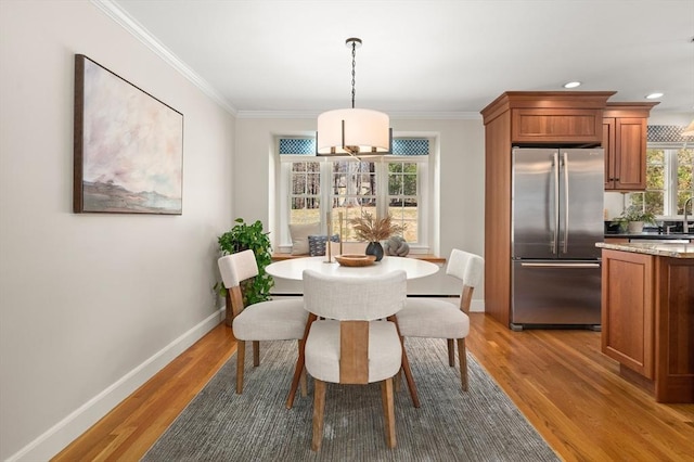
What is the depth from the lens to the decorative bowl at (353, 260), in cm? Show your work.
Opposite edges: (336, 260), (375, 260)
Physical size across the view ≈ 25.5 cm
Apparent size = 375 − 336 = 39 px
Focal length ≈ 390 px
Distance from the camera = focal length × physical size ÷ apparent size = 390 × 25.5 ÷ 39 = 255.0 cm
